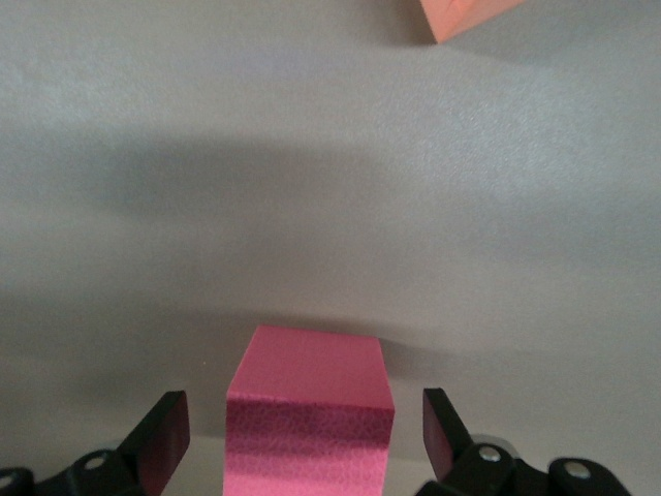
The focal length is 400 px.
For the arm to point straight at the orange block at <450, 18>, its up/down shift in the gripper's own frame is 14.1 centimeters up.
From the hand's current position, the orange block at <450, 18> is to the right.
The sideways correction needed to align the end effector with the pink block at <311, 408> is 0.3 centimeters to the right.
